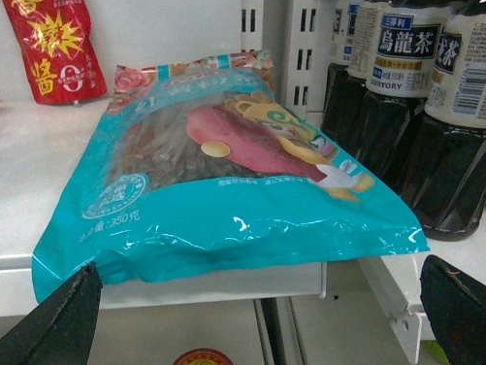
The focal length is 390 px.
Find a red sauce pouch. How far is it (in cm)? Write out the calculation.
Location: (49, 35)
Edges: (17, 39), (89, 14)
Size in the image = √((89 − 17)² + (39 − 14)²) = 76 px
Actual size ≈ 9.1 cm
Depth = focal length × actual size / size in the image = 390 × 9.1 / 76 = 46.7 cm
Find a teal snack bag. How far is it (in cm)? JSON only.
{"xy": [214, 183], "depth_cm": 22.5}
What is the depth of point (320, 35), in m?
0.505
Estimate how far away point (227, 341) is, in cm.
57.1
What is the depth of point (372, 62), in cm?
36.1
